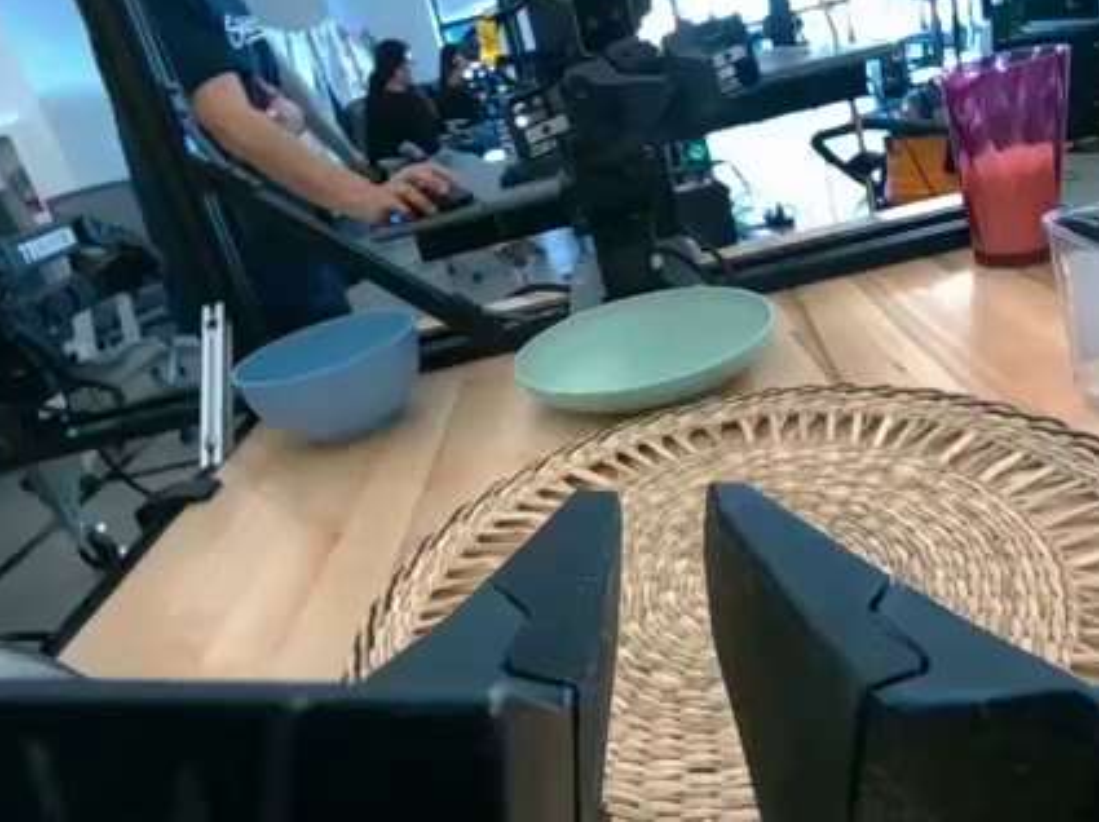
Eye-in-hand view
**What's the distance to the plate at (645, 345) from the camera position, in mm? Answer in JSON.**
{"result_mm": 666}

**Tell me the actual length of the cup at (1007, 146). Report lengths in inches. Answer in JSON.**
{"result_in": 6.4}

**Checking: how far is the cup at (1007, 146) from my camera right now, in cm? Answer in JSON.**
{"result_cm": 64.3}

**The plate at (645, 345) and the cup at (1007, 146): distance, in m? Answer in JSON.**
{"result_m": 0.319}

